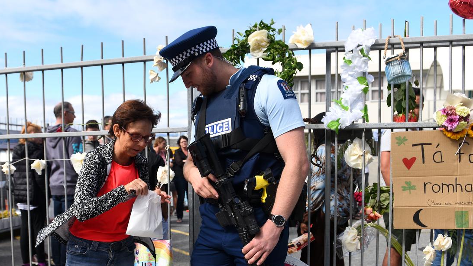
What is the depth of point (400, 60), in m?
2.590
